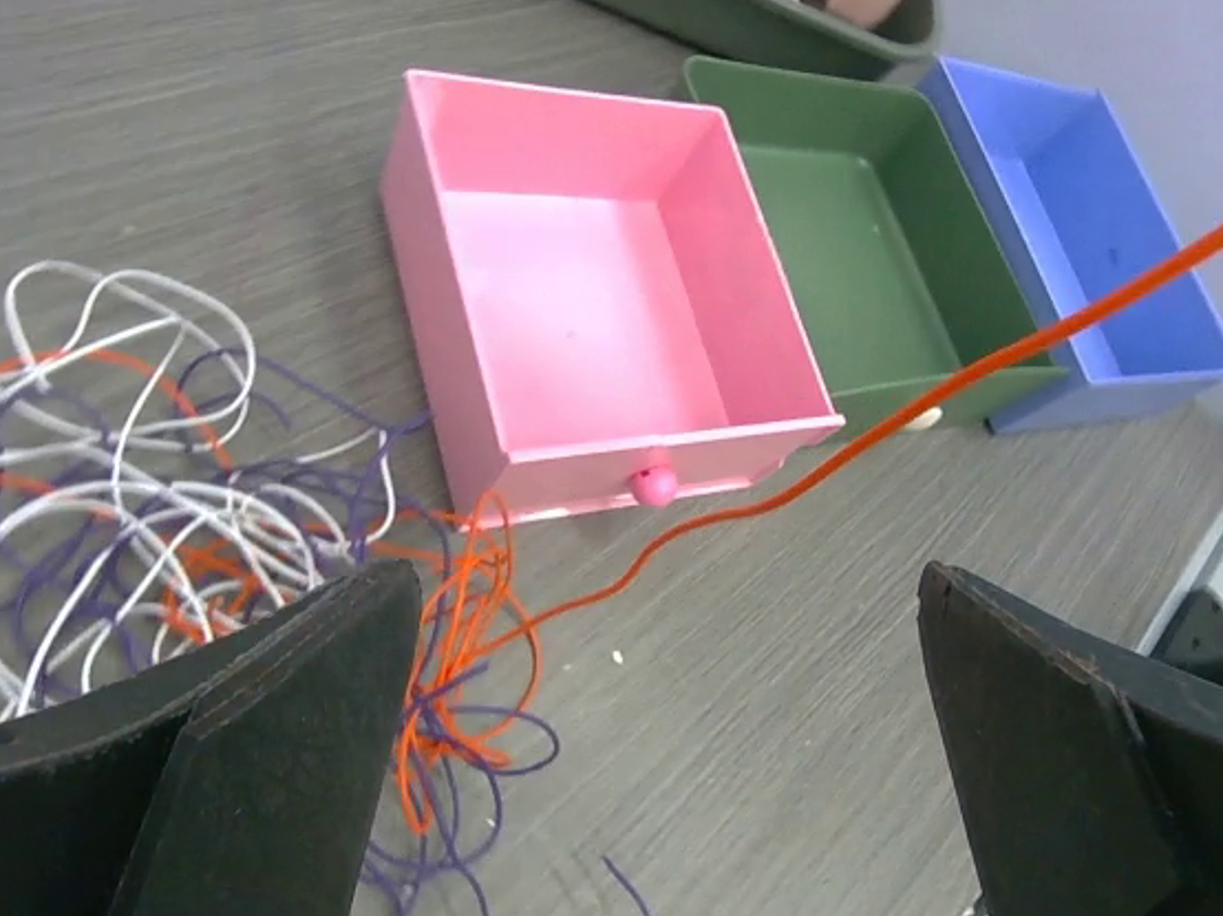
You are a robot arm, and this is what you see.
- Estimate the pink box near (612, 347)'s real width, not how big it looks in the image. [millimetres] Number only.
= 160
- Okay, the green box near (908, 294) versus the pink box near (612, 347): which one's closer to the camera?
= pink box
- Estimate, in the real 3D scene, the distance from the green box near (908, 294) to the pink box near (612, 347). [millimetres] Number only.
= 219
